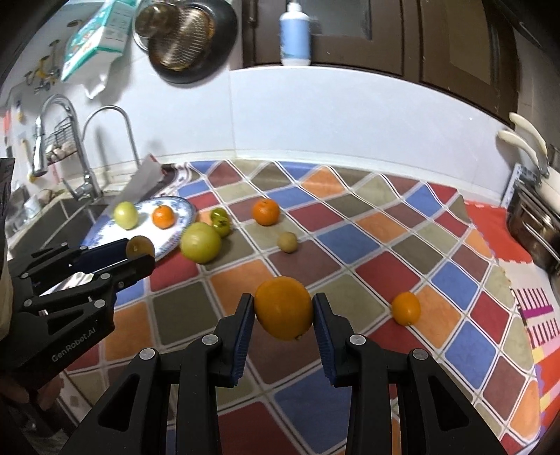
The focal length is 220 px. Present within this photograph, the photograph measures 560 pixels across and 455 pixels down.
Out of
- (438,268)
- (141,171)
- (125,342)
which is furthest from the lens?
(141,171)

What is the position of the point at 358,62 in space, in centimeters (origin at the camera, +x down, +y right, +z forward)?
(-38.9, 16.4, 33.0)

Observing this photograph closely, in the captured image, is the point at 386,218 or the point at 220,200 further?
the point at 220,200

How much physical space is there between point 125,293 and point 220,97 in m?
0.413

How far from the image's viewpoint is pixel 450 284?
22.4 centimetres

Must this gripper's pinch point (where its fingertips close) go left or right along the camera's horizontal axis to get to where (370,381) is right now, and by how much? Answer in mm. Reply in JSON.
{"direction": "right", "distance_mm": 25}

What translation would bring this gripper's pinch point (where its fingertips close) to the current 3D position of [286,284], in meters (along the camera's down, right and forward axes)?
(-0.013, 0.000, -0.017)

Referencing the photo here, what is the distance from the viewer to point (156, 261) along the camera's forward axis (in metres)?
0.248

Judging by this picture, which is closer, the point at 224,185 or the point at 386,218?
the point at 386,218

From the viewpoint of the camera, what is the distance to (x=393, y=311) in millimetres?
193

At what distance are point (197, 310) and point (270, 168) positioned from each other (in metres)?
0.325

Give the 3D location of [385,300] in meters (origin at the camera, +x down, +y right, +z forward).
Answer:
(0.066, 0.114, 0.217)

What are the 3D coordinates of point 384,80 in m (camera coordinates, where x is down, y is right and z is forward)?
(-0.309, 0.195, 0.297)

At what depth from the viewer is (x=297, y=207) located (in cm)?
36.6

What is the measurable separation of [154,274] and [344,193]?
0.359m

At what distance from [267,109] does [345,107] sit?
15.7cm

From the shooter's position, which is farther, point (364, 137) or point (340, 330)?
point (364, 137)

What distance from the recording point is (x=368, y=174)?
1.309 feet

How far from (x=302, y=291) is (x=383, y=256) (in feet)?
0.667

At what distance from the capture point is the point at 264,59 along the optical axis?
14.20 inches

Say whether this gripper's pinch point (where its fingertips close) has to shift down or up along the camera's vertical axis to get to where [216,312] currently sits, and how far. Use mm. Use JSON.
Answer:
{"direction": "down", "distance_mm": 38}

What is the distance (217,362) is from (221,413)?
0.119m

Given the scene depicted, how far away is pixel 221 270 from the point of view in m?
0.255

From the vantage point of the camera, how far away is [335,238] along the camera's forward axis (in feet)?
0.987

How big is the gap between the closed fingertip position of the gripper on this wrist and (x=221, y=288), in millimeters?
127

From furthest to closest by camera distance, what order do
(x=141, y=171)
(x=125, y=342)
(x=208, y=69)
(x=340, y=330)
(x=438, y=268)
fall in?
(x=141, y=171)
(x=208, y=69)
(x=438, y=268)
(x=125, y=342)
(x=340, y=330)

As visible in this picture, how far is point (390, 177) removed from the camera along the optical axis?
39.2cm
